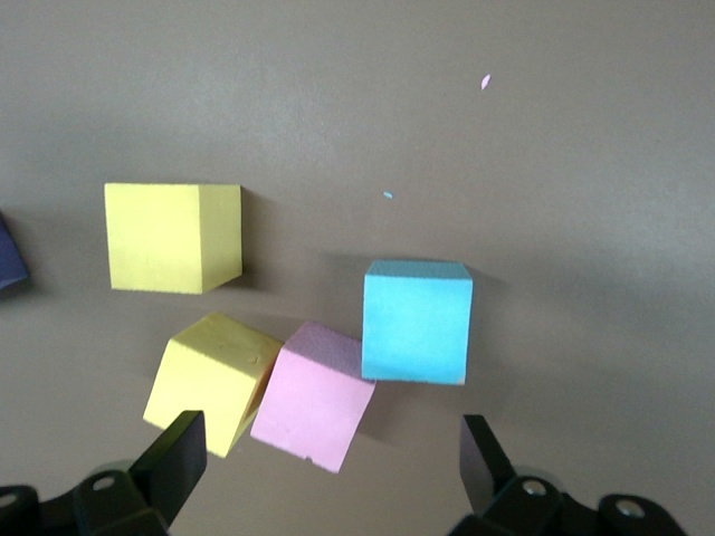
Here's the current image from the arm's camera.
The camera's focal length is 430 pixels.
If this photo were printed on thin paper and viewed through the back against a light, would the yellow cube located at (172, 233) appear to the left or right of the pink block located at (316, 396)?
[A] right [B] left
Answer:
A
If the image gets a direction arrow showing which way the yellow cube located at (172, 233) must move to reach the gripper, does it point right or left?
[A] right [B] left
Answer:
A
